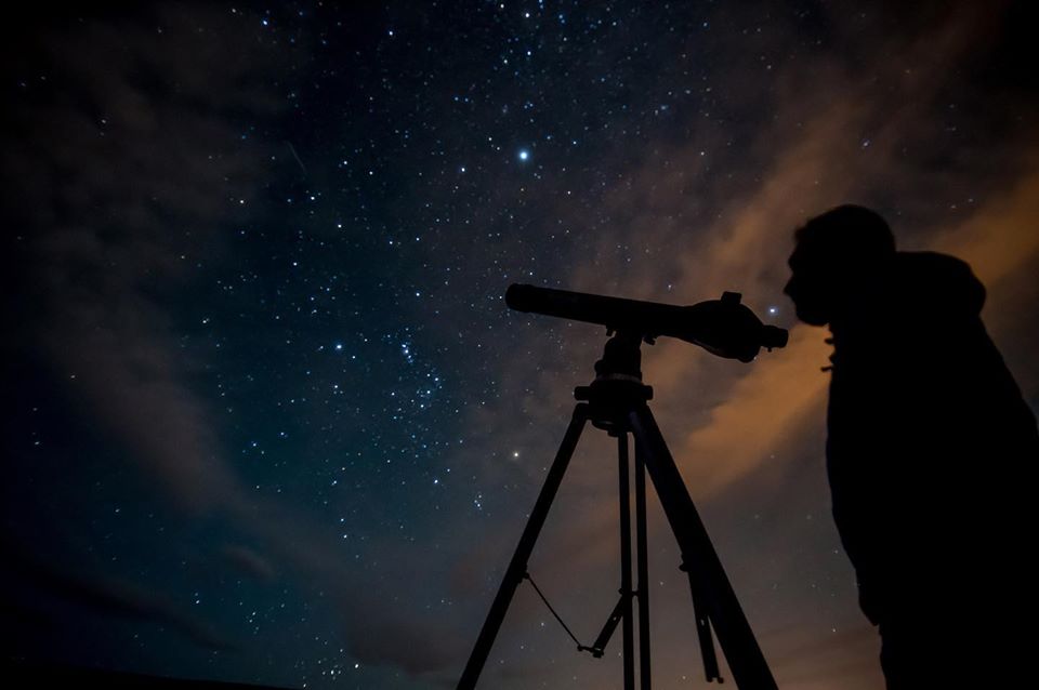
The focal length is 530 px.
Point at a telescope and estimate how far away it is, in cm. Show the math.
Pixel: (659, 318)
Endpoints: (505, 294), (785, 337)
Span in pixels = √((785 − 505)² + (337 − 294)²) = 283 px
Physical span ≈ 60.0 cm
Depth = focal length × physical span / span in pixels = 530 × 60.0 / 283 = 112.4 cm
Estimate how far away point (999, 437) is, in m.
0.664
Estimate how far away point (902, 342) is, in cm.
73.6
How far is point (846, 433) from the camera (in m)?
0.760
